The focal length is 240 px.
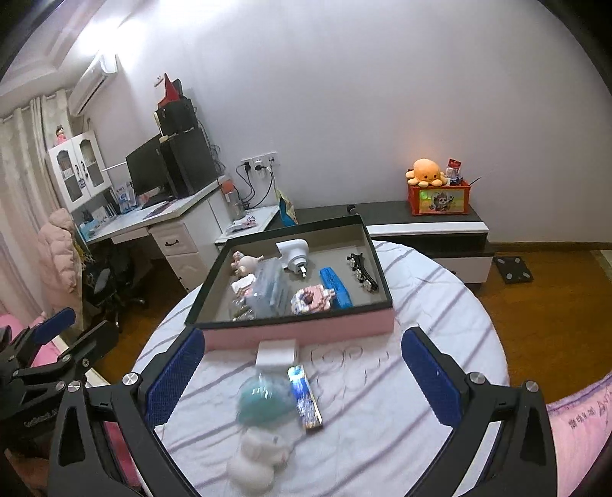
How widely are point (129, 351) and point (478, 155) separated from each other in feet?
8.631

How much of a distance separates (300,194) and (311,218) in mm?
212

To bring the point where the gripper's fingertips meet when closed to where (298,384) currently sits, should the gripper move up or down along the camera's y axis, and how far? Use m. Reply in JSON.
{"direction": "down", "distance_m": 0.101}

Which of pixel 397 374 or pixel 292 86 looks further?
pixel 292 86

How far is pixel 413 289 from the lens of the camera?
1.057 feet

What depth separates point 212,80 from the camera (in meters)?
1.050

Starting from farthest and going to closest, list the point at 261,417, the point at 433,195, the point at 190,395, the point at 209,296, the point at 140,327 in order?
the point at 140,327, the point at 433,195, the point at 209,296, the point at 190,395, the point at 261,417

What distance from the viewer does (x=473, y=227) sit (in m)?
0.898

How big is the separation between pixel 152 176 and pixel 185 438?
1707 millimetres

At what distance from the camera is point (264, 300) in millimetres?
314

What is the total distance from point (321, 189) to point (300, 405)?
130.0cm

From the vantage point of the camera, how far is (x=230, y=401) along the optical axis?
245mm

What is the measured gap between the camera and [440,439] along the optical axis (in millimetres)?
149

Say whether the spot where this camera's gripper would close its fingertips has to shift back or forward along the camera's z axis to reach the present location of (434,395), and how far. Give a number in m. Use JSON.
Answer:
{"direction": "back", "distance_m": 0.059}

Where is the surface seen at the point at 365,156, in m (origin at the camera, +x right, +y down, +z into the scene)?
(0.358, -0.586, 1.187)

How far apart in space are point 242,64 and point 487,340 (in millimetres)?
1557

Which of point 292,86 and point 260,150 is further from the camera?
point 260,150

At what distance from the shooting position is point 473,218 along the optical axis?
953mm

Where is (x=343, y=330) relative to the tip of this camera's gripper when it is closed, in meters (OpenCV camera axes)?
(0.050, 0.047, 0.147)

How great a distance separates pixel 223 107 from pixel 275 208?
2.456 ft

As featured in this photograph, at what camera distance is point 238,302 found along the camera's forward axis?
332 mm

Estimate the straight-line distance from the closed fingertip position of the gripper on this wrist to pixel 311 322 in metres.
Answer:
0.145

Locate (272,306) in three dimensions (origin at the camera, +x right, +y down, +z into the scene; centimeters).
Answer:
(-4.0, 6.1, 31.9)

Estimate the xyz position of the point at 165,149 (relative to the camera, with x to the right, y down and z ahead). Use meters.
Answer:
(-0.759, -0.628, 1.043)

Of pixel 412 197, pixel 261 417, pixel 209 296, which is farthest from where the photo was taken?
pixel 412 197

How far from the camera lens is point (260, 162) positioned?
134.0 centimetres

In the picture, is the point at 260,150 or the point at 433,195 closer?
the point at 433,195
